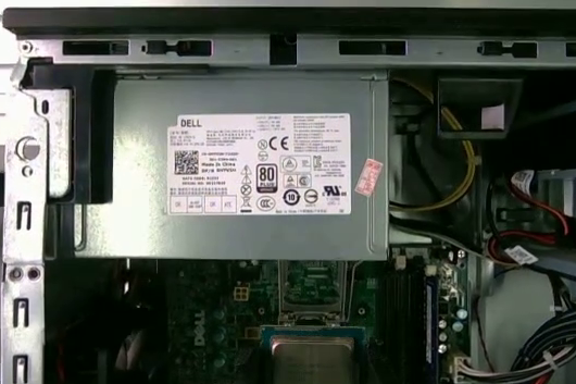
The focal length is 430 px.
**Question:** From the camera's view, the space between the small red-and-white sticker seen at <371, 172> and the large white printed label seen at <270, 162> lies on which side of the small red-and-white sticker seen at <371, 172>, left or right?
**Answer:** left

**Question:** In standard image pixel coordinates, would the check x(the large white printed label seen at <270, 162>) > x(the small red-and-white sticker seen at <371, 172>) pass?
**Answer:** no

